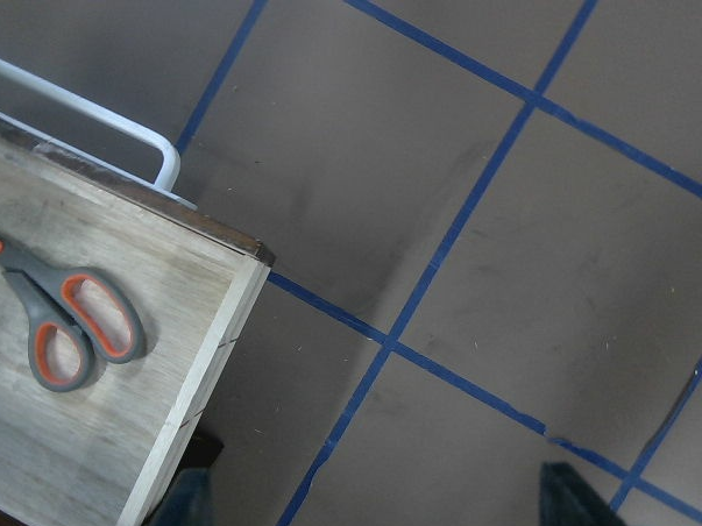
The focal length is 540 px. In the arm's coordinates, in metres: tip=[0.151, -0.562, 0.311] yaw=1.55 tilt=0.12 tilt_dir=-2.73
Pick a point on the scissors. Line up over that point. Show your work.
Scissors: pixel (45, 290)
Spot straight below the gripper: (366, 347)
Gap right in the picture ≈ -0.212 m
Gap up in the picture ≈ 0.056 m
Picture right, in the arm's axes = (cos(yaw), sin(yaw)) = (cos(1.55), sin(1.55)) = (0.021, 1.000)
Picture up, in the arm's axes = (-sin(yaw), cos(yaw)) = (-1.000, 0.021)
Move = gap right × picture right + gap up × picture up = -0.212 × (0.021, 1.000) + 0.056 × (-1.000, 0.021) = (-0.060, -0.211) m
Target = tip + move = (0.151, -0.562) + (-0.060, -0.211) = (0.091, -0.773) m
Distance to move = √((-0.060)² + (-0.211)²) = 0.219 m
Lined up to begin with (within 0.02 m)? 0.219 ≥ 0.02, so no
